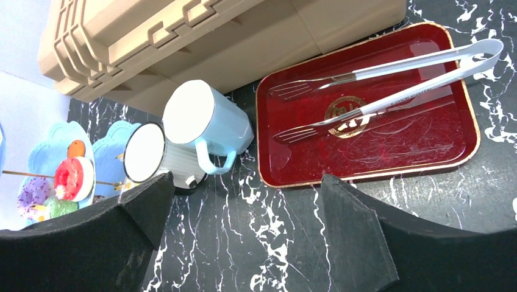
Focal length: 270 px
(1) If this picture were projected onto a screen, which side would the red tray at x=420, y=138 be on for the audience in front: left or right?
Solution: Right.
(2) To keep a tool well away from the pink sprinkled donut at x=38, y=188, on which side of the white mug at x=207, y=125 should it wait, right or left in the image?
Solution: Right.
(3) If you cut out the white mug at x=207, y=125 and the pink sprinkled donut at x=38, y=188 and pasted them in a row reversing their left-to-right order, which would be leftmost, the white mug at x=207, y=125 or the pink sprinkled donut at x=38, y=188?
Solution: The white mug.
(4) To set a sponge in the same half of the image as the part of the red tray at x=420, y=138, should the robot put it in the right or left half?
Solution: Right.
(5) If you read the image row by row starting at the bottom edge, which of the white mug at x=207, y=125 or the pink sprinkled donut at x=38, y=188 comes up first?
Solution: The pink sprinkled donut.
